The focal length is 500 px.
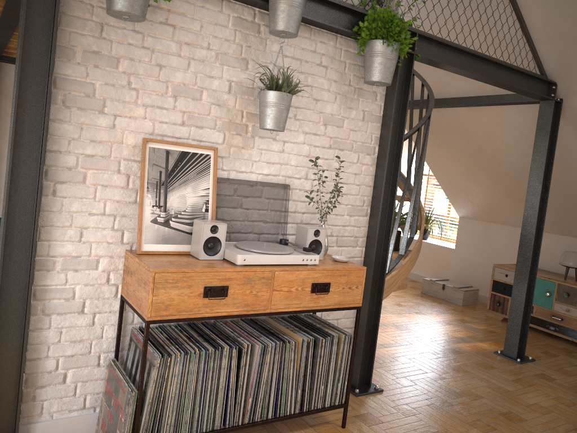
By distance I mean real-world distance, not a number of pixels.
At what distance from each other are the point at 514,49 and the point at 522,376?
8.85 ft

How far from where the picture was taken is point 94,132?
2425mm

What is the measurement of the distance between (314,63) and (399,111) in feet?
2.49

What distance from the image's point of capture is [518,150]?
17.5 feet

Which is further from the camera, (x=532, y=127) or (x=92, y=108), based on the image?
(x=532, y=127)

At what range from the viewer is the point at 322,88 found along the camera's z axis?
10.3ft

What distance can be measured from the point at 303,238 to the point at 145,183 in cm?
94

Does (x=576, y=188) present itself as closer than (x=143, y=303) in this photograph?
No

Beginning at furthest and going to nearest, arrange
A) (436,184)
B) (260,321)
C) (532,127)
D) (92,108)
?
1. (436,184)
2. (532,127)
3. (260,321)
4. (92,108)

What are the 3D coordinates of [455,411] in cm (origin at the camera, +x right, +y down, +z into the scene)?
(111, 144, 333)

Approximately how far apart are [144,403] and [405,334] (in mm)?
3208

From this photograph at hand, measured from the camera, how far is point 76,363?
250 cm

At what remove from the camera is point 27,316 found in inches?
89.2

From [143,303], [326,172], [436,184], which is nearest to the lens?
[143,303]

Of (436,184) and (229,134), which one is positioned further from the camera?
(436,184)

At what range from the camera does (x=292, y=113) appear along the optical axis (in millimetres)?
3031

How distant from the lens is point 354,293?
9.36 feet

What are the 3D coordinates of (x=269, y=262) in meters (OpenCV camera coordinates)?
(-0.10, 0.34, 2.56)

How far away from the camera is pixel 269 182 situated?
2.95m

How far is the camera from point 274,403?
2654 millimetres

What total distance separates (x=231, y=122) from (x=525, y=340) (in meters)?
3.51

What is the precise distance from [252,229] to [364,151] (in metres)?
0.99

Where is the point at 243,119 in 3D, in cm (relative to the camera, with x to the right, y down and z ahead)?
(-26, -43, 286)
